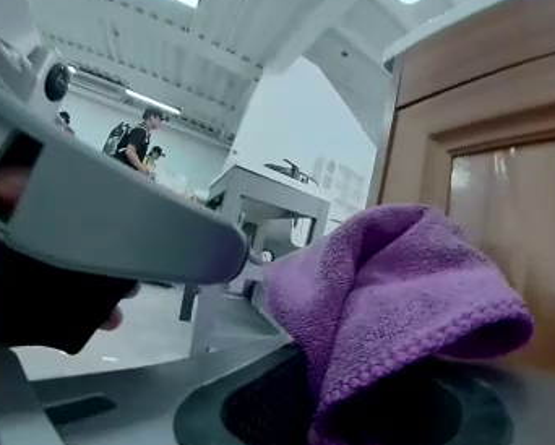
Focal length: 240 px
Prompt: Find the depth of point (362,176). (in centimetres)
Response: It's roughly 445.1 cm from the lens.

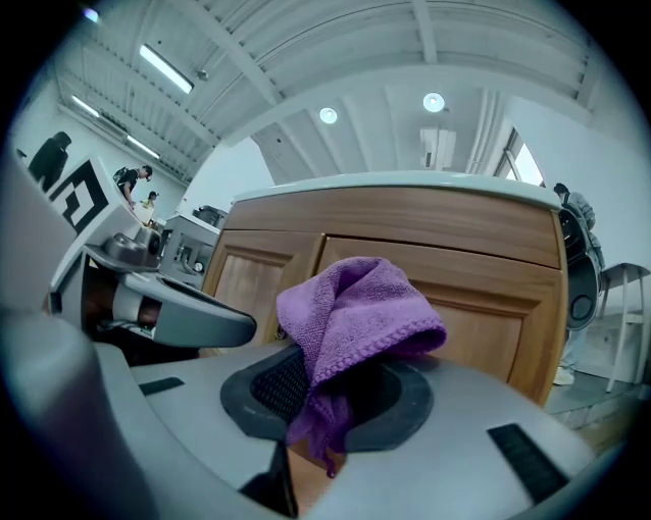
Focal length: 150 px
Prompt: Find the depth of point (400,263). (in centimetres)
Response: It's roughly 13.8 cm from the lens.

